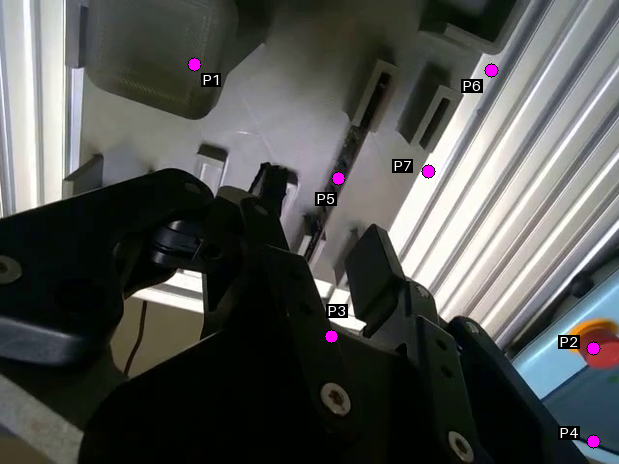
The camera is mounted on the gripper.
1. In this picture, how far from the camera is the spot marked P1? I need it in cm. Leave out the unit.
8.5
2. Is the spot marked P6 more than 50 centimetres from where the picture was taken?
no
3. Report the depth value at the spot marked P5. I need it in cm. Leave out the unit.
24.0
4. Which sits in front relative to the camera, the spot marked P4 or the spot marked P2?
spot marked P2
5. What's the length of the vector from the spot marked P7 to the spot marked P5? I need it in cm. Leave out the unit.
6.4
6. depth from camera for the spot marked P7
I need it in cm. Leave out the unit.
25.6
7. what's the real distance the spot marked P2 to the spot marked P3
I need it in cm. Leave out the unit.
29.1
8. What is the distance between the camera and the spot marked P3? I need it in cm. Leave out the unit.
7.7
